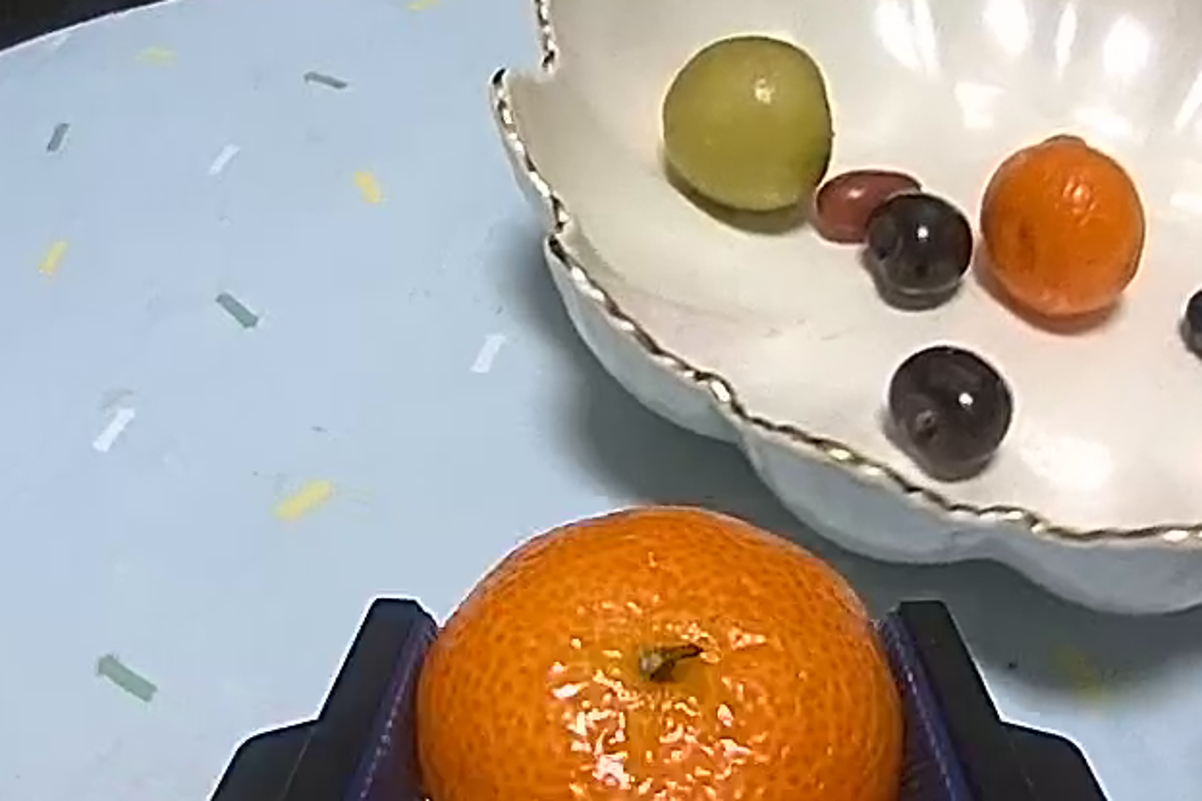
Operator: First claim: the green fruit @ 749,107 is not nearer the camera than the mandarin @ 653,724. Second claim: the mandarin @ 653,724 is not nearer the camera than the green fruit @ 749,107. Which is mistaken, the second claim or the first claim?
Robot: the second claim
Operator: Rotating the image by a half turn, which half holds the scalloped white bowl @ 975,20, left or right?
Robot: left
